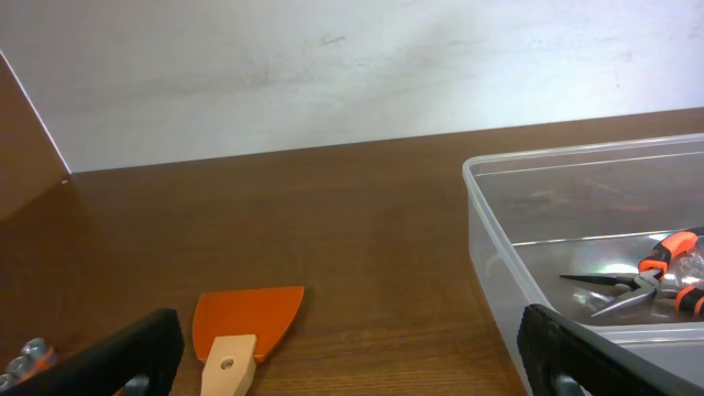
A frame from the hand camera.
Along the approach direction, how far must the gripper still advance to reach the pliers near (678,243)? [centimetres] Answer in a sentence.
Measured along the approach axis, the fingertips are short of the pliers near (678,243) by 18.8 cm.

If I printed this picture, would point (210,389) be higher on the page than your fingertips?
No.

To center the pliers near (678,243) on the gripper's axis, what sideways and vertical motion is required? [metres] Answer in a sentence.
In the end effector's frame, pointing the fingers straight at the pliers near (678,243) calls for a shift of 0.282 m right and 0.097 m down.

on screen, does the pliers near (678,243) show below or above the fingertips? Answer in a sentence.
The pliers near (678,243) appears above the fingertips in the image.

